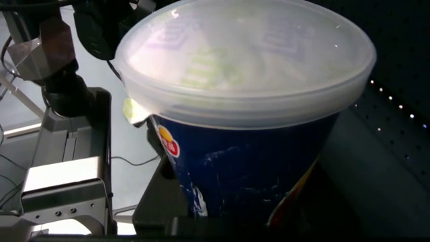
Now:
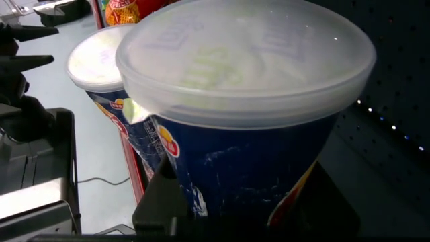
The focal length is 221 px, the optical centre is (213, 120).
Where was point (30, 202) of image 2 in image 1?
[70, 176]
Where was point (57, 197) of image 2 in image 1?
[94, 174]
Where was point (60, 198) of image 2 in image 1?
[96, 176]
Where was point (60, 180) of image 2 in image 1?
[97, 158]
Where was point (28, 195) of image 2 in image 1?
[68, 168]
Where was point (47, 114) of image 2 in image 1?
[88, 93]
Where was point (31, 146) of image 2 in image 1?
[73, 122]
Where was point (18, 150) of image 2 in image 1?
[60, 125]
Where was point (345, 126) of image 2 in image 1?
[400, 141]
